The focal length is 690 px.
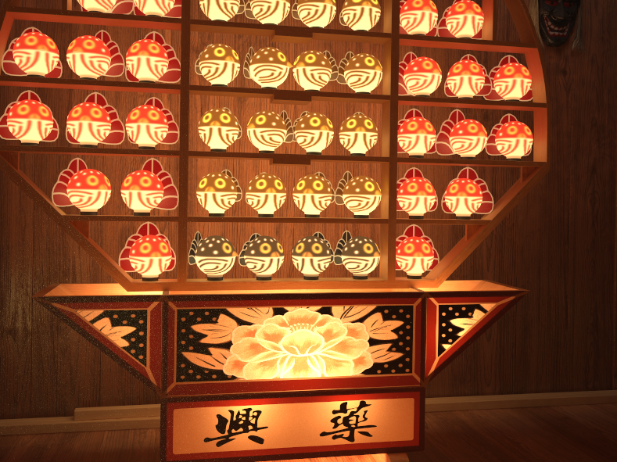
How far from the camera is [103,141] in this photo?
2.38 meters

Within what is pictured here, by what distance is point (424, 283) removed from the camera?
249 centimetres

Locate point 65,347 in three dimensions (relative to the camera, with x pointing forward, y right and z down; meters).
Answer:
(2.88, -0.99, 0.47)

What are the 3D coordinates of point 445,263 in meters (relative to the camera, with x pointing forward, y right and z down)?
(2.54, 0.50, 0.12)

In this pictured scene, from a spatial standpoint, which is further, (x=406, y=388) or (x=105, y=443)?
(x=105, y=443)

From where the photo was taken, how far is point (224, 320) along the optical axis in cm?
224

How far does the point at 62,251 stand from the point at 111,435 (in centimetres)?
76

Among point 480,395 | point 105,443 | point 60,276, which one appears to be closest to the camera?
point 105,443

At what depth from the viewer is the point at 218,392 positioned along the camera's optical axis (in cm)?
224

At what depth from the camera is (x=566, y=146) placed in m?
3.25

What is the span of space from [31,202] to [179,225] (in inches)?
33.9

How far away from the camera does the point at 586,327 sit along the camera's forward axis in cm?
331

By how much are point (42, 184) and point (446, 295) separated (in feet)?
5.48

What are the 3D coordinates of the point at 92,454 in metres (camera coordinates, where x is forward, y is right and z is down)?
(2.54, -0.77, 0.80)

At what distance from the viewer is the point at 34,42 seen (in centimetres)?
220

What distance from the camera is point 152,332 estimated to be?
7.21ft

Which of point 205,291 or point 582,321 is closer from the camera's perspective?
point 205,291

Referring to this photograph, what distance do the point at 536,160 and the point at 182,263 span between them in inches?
54.6

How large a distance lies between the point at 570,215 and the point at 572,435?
1038 millimetres

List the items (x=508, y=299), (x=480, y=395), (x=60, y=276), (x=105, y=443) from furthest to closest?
(x=480, y=395) → (x=60, y=276) → (x=105, y=443) → (x=508, y=299)

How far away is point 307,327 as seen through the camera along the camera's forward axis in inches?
90.1

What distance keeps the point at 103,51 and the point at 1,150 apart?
17.8 inches

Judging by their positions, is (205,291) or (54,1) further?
(54,1)
